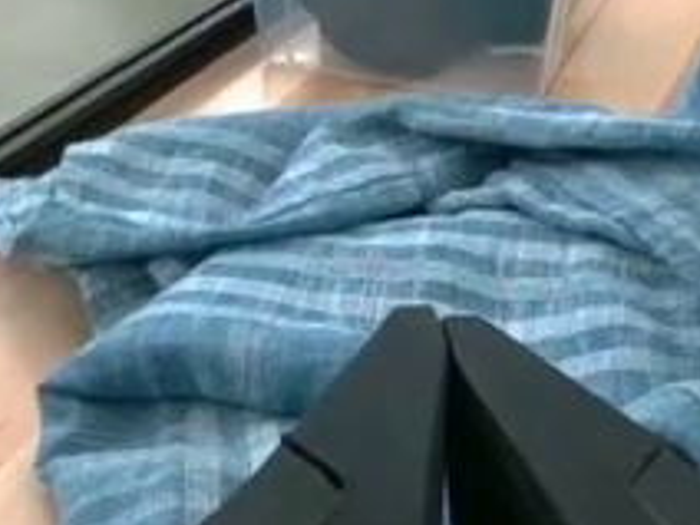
<question>How much distance lies between the spot at pixel column 196, row 371 and the spot at pixel column 424, row 57, point to point? I need it in cm. Number only.</question>
<answer>25.4</answer>
<question>Need depth of the spot at pixel column 269, row 127 from the camera. I need it in cm. Number only.</question>
<answer>41.0</answer>
<question>Work out how far the spot at pixel column 675, row 516 is from the camera's viewpoint. I need it in cm. Number only.</question>
<answer>6.7</answer>
<question>How far from the camera would you say the spot at pixel column 374, row 140 is? I need it in cm. Number only.</question>
<answer>38.1</answer>
<question>Work out how far the spot at pixel column 675, row 516 is from the spot at pixel column 523, row 137. I need it in cm. Number only.</question>
<answer>29.5</answer>
<question>distance from camera to the spot at pixel column 523, row 137? I need it in cm. Number only.</question>
<answer>35.4</answer>
